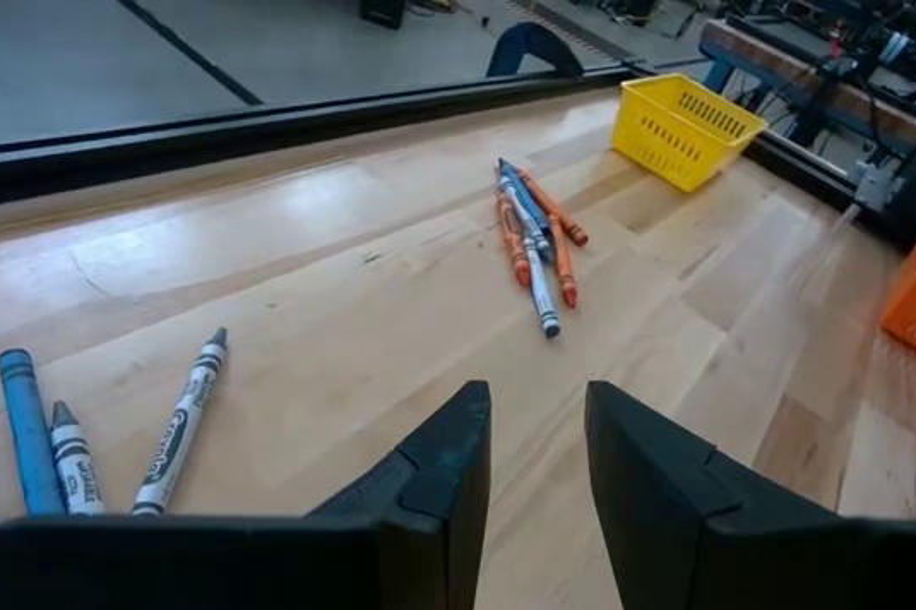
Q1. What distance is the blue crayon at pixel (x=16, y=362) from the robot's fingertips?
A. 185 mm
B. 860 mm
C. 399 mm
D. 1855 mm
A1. A. 185 mm

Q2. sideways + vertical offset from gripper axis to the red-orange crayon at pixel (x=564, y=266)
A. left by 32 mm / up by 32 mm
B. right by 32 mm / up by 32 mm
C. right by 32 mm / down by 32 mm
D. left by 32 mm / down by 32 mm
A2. C. right by 32 mm / down by 32 mm

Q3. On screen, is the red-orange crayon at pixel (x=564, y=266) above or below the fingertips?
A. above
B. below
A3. A. above

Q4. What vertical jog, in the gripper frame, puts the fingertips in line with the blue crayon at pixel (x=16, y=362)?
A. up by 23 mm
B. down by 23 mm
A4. B. down by 23 mm

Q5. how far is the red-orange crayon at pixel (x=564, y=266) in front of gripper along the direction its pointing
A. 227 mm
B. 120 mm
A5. A. 227 mm

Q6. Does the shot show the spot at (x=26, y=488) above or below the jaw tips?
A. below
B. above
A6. A. below

